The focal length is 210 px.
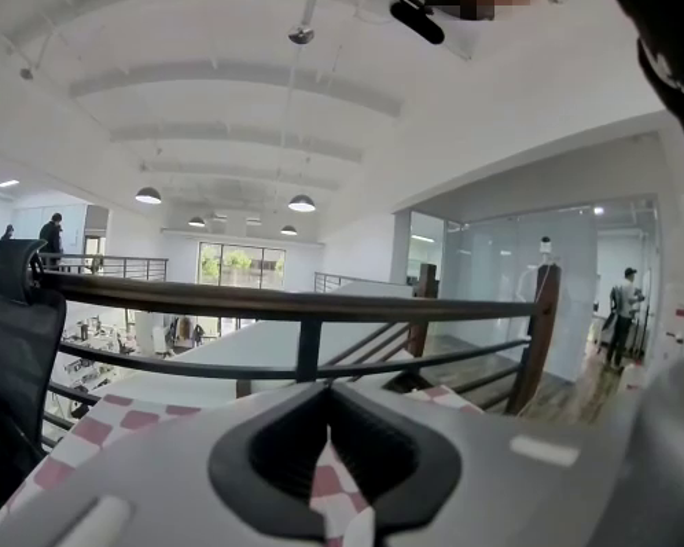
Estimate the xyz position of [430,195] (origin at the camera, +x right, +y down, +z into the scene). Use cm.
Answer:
(113.7, -98.9, 250.4)

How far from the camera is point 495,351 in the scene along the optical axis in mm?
930

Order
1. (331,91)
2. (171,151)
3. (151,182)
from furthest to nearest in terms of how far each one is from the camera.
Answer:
(151,182) → (171,151) → (331,91)

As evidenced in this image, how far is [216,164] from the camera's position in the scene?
3788 millimetres

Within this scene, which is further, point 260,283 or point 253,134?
point 260,283

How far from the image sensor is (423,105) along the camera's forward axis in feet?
7.316

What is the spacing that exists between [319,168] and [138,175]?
409.9 centimetres

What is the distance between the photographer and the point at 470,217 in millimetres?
3640

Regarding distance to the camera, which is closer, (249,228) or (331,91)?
(331,91)

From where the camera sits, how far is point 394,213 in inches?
134.18

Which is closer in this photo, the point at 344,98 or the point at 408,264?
the point at 344,98

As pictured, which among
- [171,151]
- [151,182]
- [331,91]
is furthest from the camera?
[151,182]

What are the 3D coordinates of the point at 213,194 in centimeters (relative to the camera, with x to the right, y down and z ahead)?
(-321.3, -204.9, 452.4)

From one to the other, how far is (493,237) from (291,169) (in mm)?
4257

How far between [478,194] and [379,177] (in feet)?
5.167

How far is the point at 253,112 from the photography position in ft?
8.775

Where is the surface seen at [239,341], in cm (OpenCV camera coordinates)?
(-91.5, 61.6, 168.0)

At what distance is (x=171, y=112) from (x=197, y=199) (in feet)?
8.663

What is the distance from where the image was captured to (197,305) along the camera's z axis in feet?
1.398

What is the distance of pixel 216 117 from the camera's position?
265.1 centimetres

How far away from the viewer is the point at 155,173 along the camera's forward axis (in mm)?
3365

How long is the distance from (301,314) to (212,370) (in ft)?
0.956

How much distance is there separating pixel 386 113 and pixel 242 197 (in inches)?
153.72
